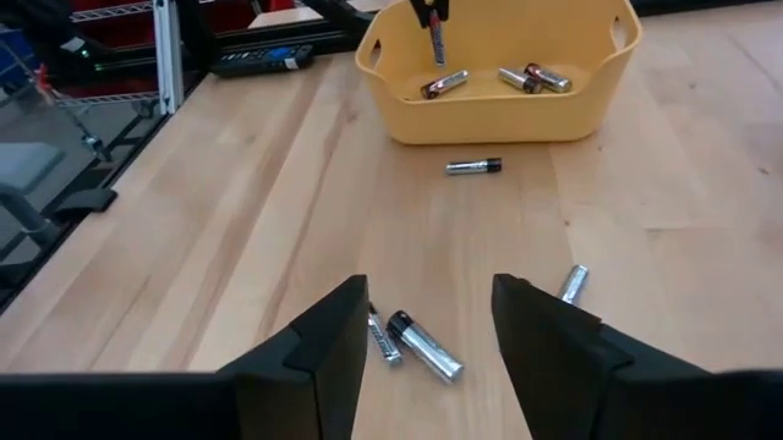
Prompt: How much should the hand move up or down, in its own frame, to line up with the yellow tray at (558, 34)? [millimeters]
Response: up: 91 millimeters

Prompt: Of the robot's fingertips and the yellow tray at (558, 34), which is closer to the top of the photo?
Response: the yellow tray at (558, 34)

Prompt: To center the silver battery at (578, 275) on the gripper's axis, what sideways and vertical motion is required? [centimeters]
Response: right: 9.7 centimeters, down: 5.5 centimeters

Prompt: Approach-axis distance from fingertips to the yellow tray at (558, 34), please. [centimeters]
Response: 30.5 centimeters

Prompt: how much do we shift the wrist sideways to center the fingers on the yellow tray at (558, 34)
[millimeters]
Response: right: 140 millimeters

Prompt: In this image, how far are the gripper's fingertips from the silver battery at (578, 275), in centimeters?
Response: 15.7 centimeters

